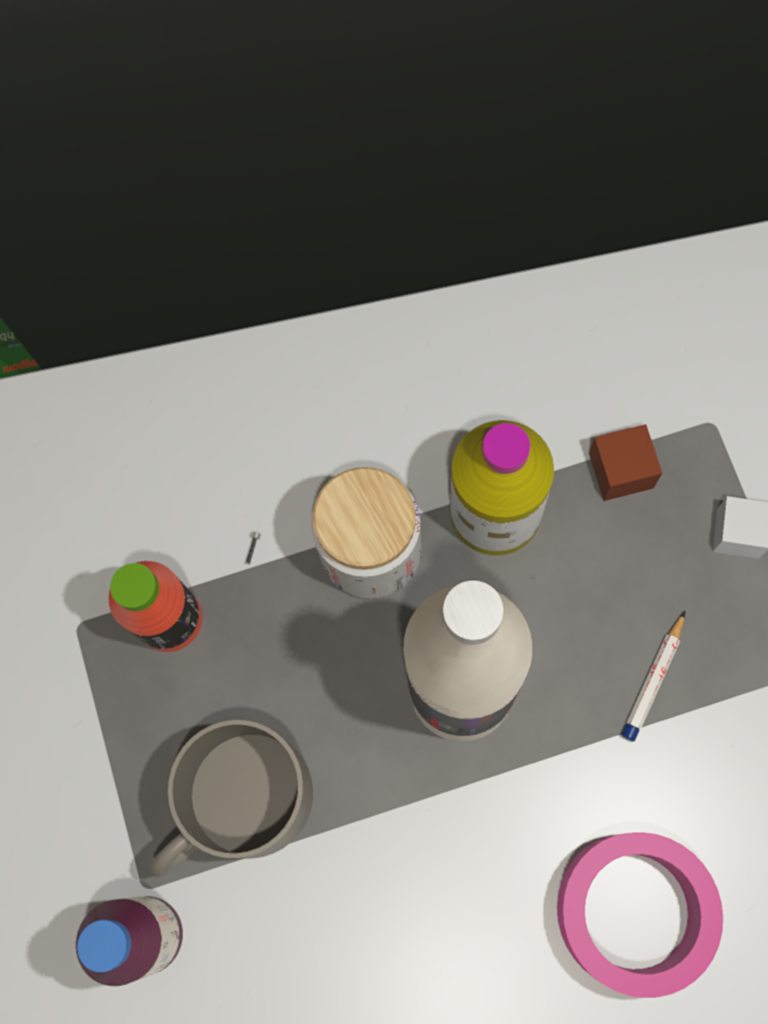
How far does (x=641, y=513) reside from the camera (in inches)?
37.96

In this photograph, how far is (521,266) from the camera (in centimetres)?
151.0

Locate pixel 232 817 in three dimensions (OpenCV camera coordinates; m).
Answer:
(-0.108, 0.218, 0.913)

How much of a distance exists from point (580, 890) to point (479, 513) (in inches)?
10.20

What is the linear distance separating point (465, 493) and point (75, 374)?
1.155 feet

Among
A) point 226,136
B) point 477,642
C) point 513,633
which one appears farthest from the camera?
point 226,136

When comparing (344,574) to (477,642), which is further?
(344,574)

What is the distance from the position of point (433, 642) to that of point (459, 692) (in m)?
0.036

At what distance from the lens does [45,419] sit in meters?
1.005

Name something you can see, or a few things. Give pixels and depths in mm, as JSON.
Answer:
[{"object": "pencil", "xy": [653, 682], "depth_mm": 920}, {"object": "bottle", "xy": [466, 660], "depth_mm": 702}]

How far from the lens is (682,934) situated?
2.903 feet

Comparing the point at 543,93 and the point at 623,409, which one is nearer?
the point at 623,409

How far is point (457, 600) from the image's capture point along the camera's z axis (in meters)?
0.646

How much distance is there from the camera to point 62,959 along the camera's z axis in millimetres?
897

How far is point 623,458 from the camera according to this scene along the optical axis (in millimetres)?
935

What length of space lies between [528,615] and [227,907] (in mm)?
300

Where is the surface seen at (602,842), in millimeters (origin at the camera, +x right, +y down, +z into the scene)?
(146, 221, 857)

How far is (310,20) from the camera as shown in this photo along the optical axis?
100.5 centimetres
